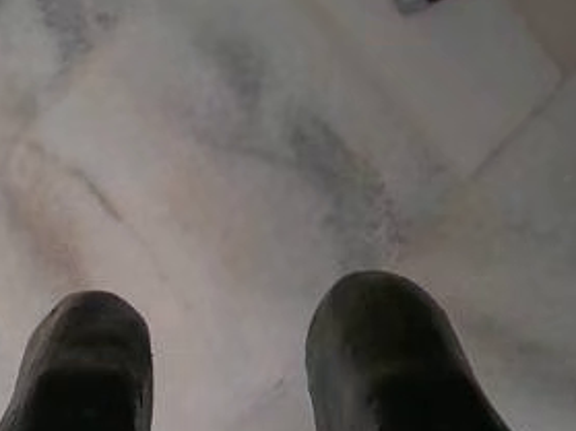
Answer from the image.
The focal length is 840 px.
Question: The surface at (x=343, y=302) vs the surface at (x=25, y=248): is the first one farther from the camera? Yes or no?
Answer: no

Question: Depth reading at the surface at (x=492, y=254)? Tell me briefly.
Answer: Around 65.9 cm.

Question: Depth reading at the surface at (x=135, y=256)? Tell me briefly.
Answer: Close to 63.7 cm.

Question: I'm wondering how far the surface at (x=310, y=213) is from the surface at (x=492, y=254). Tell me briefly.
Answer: Estimated: 14.0 cm.

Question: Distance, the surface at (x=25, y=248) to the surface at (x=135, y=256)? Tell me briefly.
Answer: 8.5 cm

